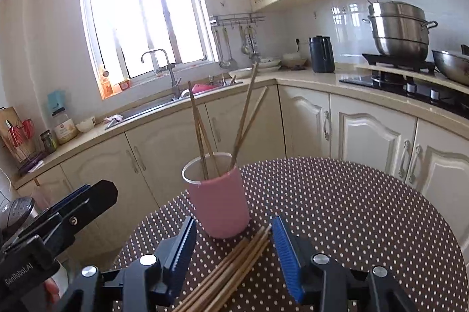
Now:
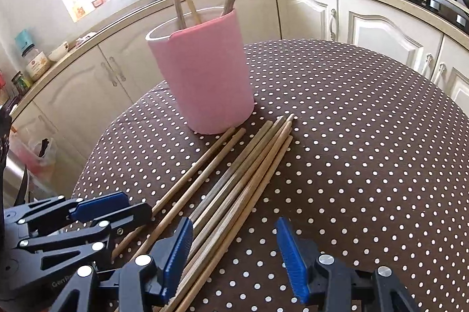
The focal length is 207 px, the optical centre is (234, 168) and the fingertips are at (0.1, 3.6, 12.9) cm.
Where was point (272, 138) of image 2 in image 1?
[265, 237]
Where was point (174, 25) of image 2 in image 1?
[198, 163]
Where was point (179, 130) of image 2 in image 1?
[198, 232]
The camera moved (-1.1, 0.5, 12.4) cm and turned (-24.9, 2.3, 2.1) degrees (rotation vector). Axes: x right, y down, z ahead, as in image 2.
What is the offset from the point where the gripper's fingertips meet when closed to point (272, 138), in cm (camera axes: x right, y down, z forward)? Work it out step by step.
Match in image 1: (265, 237)
Lens distortion: too large to triangulate
Estimated depth ≈ 18.4 cm
Right of the camera = (x − centre x) × depth / focal length = (272 − 234) × 18.4 / 207 = 3.4 cm
Down from the camera = (y − centre y) × depth / focal length = (138 − 168) × 18.4 / 207 = -2.7 cm
Offset = (right, down, depth) − fingertips = (3.4, -2.7, 18.4) − (0.1, 3.6, 12.9) = (3.3, -6.3, 5.5) cm
Between the fingers? no
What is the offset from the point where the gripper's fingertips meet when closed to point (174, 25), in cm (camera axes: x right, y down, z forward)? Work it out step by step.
Match in image 1: (198, 163)
Lens distortion: too large to triangulate
Estimated depth ≈ 15.8 cm
Right of the camera ≈ -5.9 cm
Down from the camera ≈ -13.9 cm
Offset = (right, down, depth) − fingertips = (-5.9, -13.9, 15.8) − (0.1, 3.6, 12.9) = (-6.0, -17.5, 2.9) cm
Between the fingers? no
